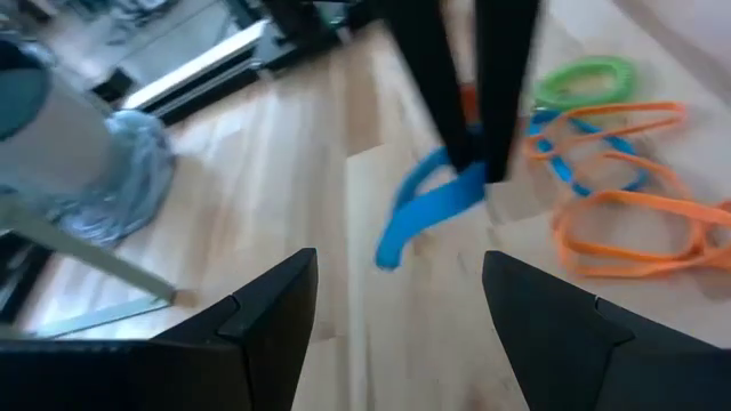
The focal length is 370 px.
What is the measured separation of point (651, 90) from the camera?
0.21 meters

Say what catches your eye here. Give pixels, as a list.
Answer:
- green band (588, 79)
- blue rubber band (423, 211)

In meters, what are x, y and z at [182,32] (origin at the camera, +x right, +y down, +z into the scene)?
(-1.546, -1.464, 3.050)

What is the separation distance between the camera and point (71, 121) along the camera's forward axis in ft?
1.08

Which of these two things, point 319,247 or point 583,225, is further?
point 319,247

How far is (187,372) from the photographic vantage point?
0.04 meters

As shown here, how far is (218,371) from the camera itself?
0.05m

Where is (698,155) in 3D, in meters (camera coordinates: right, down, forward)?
(0.162, -0.026, 0.180)

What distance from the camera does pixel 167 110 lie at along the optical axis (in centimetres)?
51.0

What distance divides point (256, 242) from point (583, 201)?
22.8cm

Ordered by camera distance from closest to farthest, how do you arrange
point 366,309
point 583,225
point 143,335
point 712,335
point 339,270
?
point 712,335
point 583,225
point 366,309
point 339,270
point 143,335

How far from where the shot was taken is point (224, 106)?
0.47 metres

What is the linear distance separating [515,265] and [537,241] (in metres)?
0.11

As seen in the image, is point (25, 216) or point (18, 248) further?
point (18, 248)

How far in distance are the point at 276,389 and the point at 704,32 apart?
29.5cm

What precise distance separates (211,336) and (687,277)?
0.19 meters

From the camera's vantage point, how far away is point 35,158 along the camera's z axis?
1.050 feet

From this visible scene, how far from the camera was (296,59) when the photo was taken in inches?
17.12
